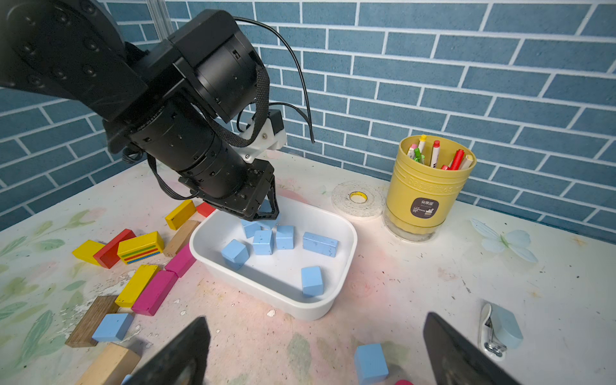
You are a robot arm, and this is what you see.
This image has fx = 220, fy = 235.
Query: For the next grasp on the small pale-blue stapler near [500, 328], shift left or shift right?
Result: Right
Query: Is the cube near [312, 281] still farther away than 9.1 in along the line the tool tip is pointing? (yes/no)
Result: No
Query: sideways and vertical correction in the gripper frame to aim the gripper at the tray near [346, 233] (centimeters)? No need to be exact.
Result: Right 6 cm, then down 13 cm
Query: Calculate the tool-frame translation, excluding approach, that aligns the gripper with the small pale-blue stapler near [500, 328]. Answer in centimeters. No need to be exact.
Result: Right 23 cm, then down 17 cm
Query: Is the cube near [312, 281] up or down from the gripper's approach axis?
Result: Down
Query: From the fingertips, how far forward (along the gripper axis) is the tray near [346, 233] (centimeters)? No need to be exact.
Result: Roughly 25 cm
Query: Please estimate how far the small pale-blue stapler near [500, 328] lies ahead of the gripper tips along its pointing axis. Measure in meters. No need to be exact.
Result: Roughly 0.11 m
